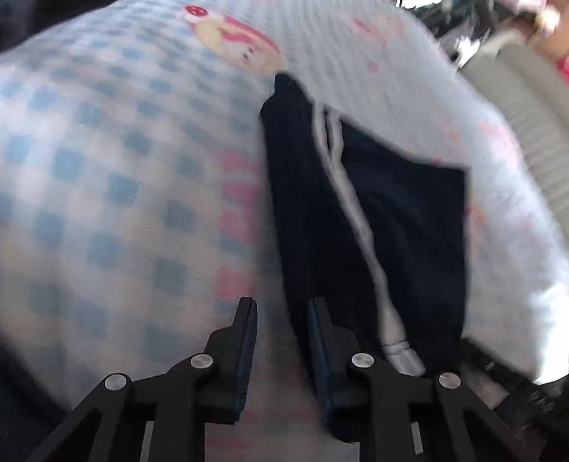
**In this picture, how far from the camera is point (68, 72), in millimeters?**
roughly 116 mm

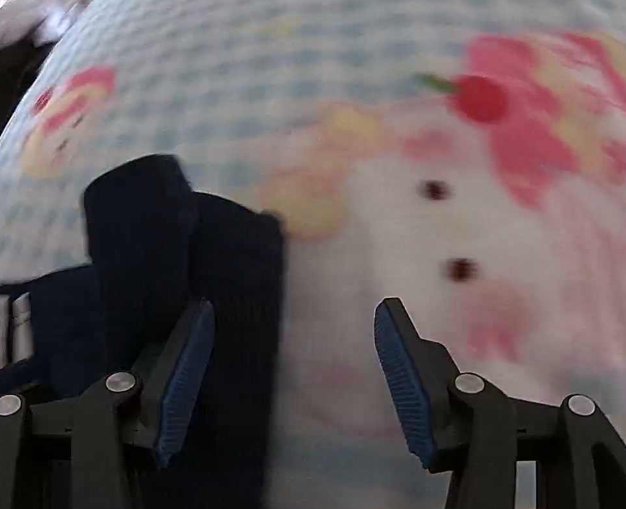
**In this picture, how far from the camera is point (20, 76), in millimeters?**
roughly 352 mm

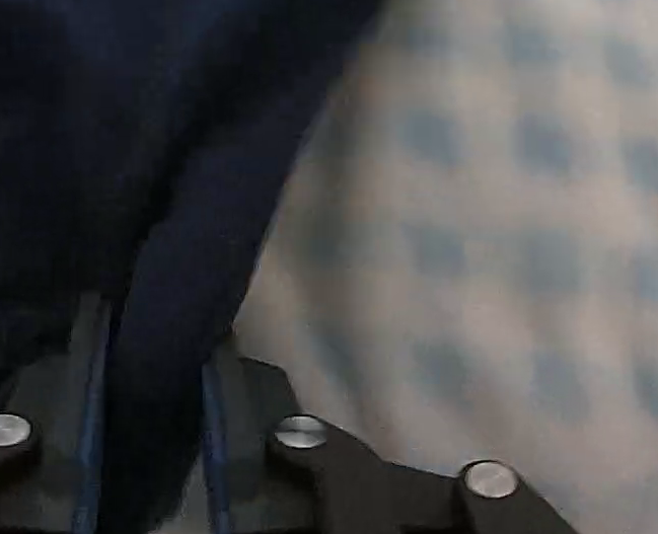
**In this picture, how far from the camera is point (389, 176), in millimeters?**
roughly 159 mm

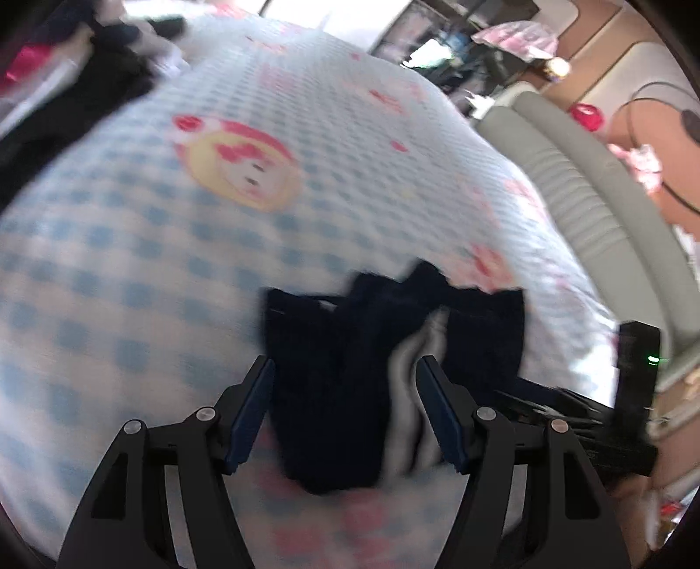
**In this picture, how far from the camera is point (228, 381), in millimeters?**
roughly 109 mm

